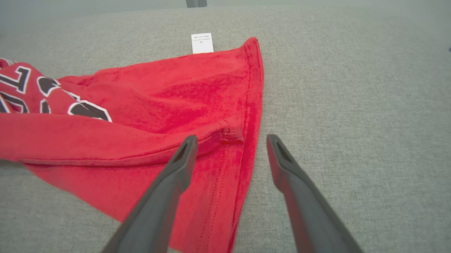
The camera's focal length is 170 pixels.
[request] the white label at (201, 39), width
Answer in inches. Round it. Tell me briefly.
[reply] Side to side, the width of the white label at (201, 39) is about 1 inch.
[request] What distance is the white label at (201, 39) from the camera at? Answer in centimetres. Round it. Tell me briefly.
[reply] From the viewpoint of this photo, the white label at (201, 39) is 22 centimetres away.
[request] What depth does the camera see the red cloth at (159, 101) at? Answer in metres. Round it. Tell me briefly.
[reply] The red cloth at (159, 101) has a depth from the camera of 0.17 metres.
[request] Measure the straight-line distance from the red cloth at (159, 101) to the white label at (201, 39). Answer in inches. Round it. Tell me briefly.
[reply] The red cloth at (159, 101) and the white label at (201, 39) are 4 inches apart.
